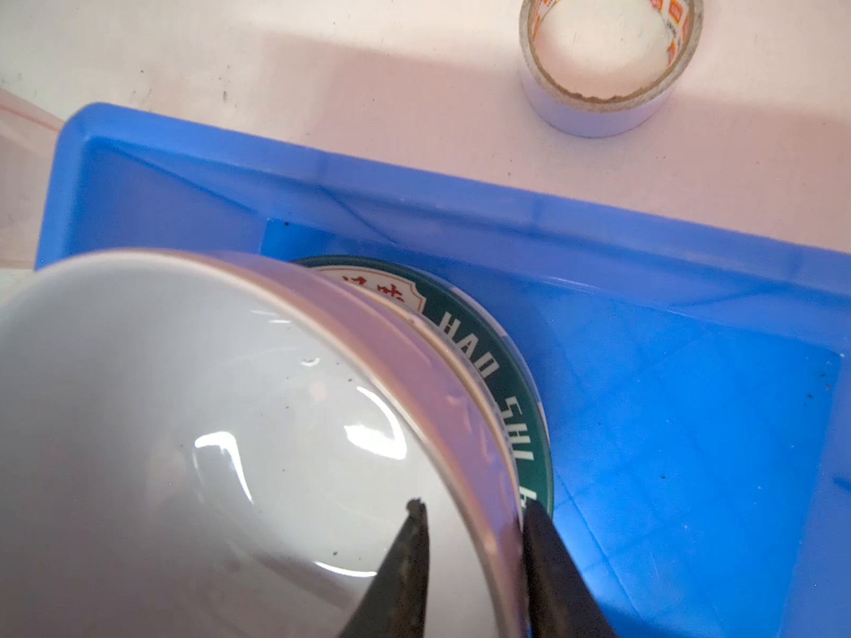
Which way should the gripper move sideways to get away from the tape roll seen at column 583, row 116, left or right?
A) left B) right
A
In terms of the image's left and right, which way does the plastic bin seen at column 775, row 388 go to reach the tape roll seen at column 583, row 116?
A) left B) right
A
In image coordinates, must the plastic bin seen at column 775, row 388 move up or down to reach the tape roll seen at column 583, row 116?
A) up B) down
A
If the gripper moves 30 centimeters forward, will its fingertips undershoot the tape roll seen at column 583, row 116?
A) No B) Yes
A
